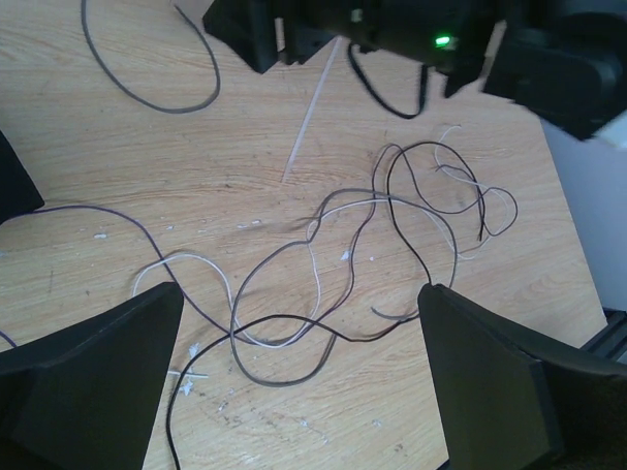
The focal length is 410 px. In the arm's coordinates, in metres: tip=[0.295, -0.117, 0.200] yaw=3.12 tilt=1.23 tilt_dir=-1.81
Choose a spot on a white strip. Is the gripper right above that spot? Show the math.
White strip: pixel (334, 51)
Going straight down, the gripper lands at: (158, 332)
Offset right in the image: about 0.166 m
Offset up in the image: about 0.330 m
Image right, in the arm's axes = (cos(yaw), sin(yaw)) = (cos(3.12), sin(3.12)) = (-1.000, 0.022)
Image up, in the arm's axes = (-sin(yaw), cos(yaw)) = (-0.022, -1.000)
Move = offset right * image right + offset up * image up = 0.166 * (-1.000, 0.022) + 0.330 * (-0.022, -1.000) = (-0.173, -0.326) m
Target = tip + move = (0.295, -0.117) + (-0.173, -0.326) = (0.122, -0.443) m
Distance to move = sqrt((-0.173)^2 + (-0.326)^2) = 0.369 m
Lined up (within 0.02 m)? 0.369 >= 0.02, so no
